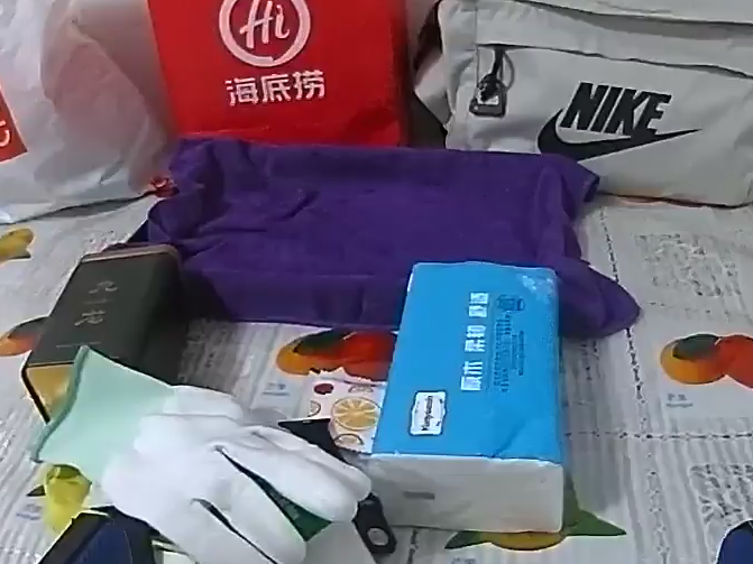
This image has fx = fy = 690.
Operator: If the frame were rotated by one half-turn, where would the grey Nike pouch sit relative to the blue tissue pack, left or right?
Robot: Left.
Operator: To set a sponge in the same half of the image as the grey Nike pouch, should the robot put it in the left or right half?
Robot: Right.
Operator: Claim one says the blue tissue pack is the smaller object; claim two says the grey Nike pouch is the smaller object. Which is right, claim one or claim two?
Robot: Claim one.
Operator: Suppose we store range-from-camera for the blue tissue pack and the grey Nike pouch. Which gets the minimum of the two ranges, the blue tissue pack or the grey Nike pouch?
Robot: The blue tissue pack.
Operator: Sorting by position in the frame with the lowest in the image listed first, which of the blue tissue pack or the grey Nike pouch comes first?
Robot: The blue tissue pack.
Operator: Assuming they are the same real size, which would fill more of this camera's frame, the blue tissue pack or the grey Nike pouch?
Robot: The blue tissue pack.
